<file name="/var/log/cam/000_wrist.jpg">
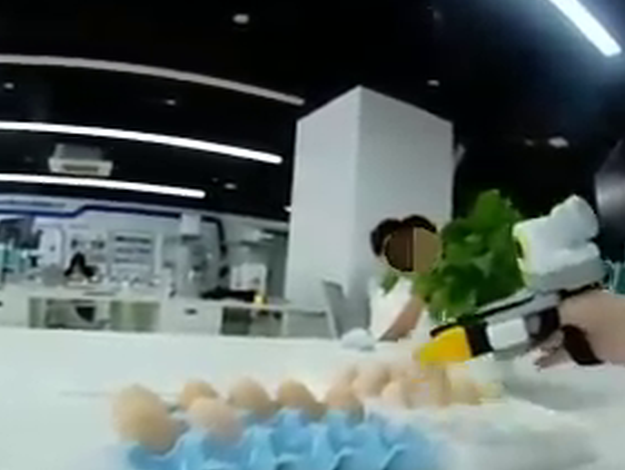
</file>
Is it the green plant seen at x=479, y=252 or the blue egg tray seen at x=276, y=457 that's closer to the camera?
blue egg tray
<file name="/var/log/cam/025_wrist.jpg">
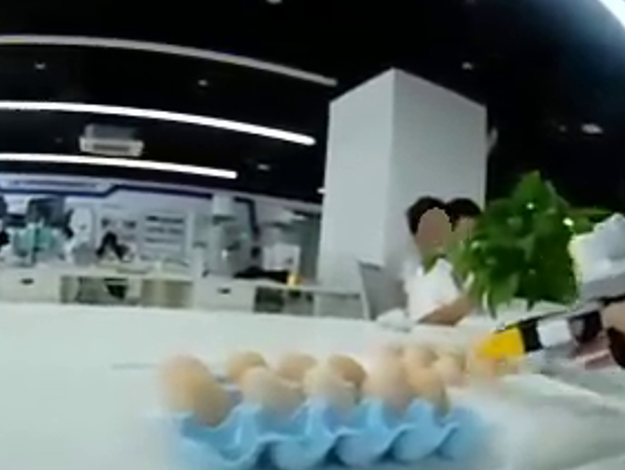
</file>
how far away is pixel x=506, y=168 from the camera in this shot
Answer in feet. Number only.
14.3
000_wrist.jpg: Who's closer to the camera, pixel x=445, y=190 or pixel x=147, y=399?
pixel x=147, y=399
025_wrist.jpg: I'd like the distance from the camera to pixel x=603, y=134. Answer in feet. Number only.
13.4
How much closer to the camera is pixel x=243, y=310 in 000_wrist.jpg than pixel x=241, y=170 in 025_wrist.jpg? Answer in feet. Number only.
9.3
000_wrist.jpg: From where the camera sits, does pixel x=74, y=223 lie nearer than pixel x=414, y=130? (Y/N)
N
